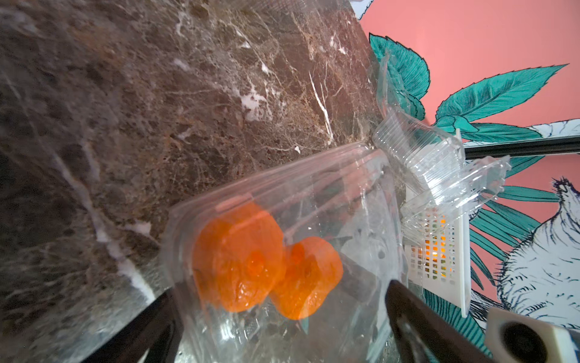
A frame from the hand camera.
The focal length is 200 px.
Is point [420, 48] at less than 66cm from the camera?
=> Yep.
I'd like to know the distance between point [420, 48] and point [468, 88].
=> Roughly 17.7cm.
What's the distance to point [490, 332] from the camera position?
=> Its depth is about 13.5cm.
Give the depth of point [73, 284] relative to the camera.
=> It's 9.0cm away.
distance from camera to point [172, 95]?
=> The camera is 12.2cm from point [172, 95].
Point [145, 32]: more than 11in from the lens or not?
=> Nope.
